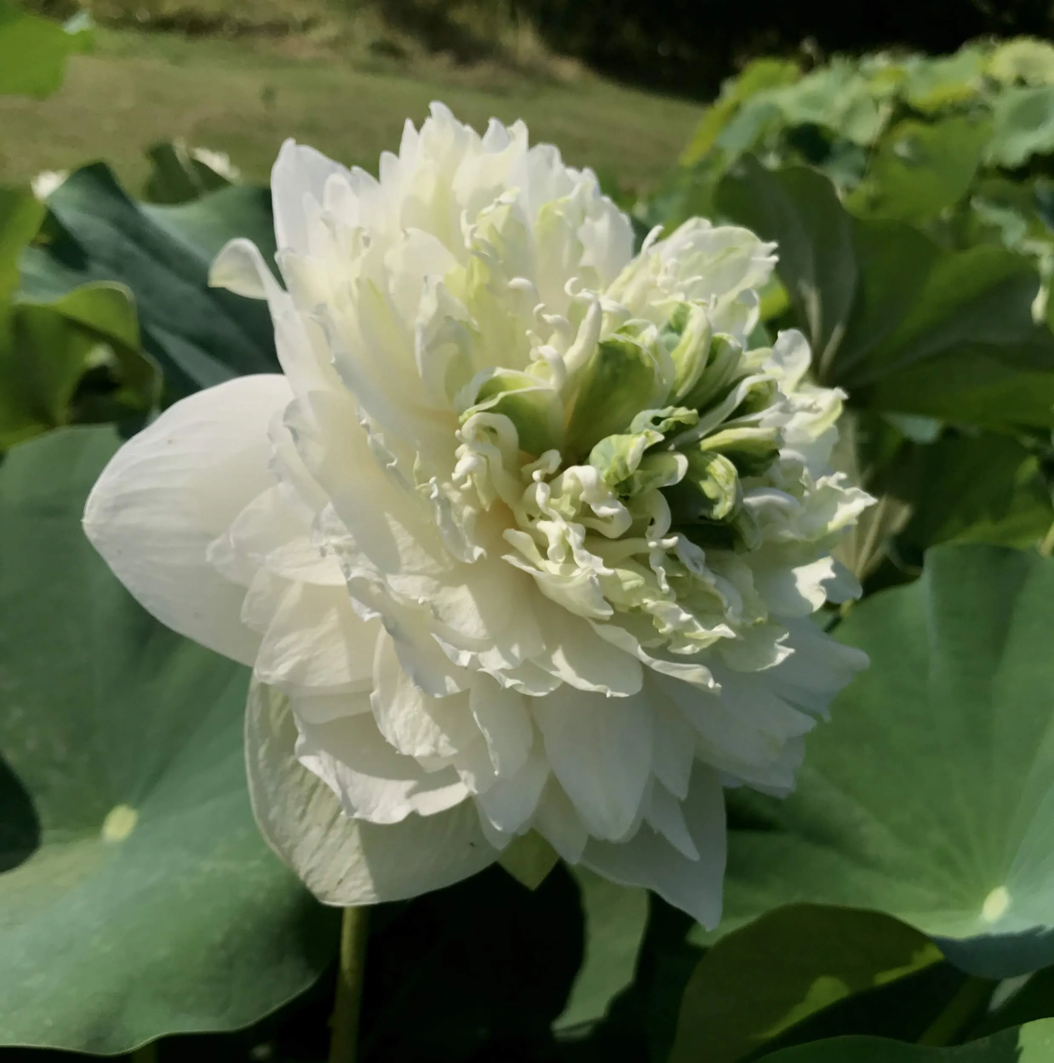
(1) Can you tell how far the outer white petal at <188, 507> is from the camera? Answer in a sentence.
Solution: The camera's distance to the outer white petal at <188, 507> comes out to 0.342m.
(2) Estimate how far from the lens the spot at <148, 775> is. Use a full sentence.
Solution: Seen from the camera, the spot at <148, 775> lies at a depth of 0.417m.
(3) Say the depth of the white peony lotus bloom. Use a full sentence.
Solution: Along the camera's viewing axis, the white peony lotus bloom is 0.344m out.
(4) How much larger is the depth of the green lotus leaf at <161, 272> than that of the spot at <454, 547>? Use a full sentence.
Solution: The depth of the green lotus leaf at <161, 272> exceeds that of the spot at <454, 547> by 0.177m.
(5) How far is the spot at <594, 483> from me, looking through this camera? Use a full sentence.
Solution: From the look of it, the spot at <594, 483> is 0.325m from the camera.
